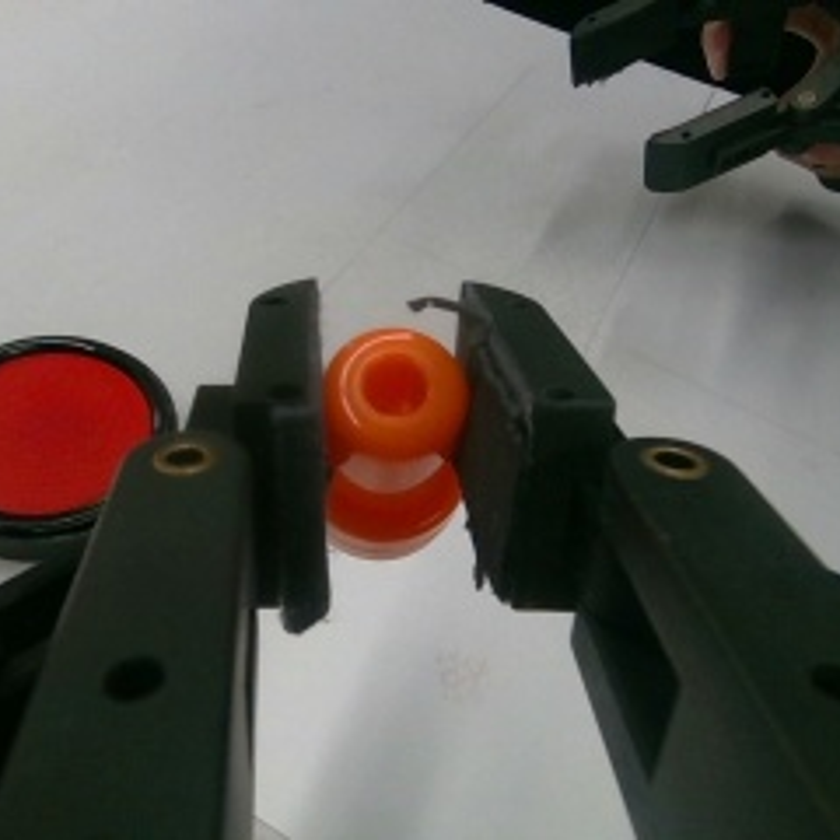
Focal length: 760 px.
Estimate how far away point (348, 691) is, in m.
0.186
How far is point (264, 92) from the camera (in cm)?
35.2
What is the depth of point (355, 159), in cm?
33.1
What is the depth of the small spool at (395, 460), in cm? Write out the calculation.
Real size ≈ 3.3 cm
Edges: (395, 330), (395, 558)
Size in pixels = 558 - 330 = 228 px
Distance from the camera = focal length · real size / size in pixels = 760 · 3.3 / 228 = 11.0 cm
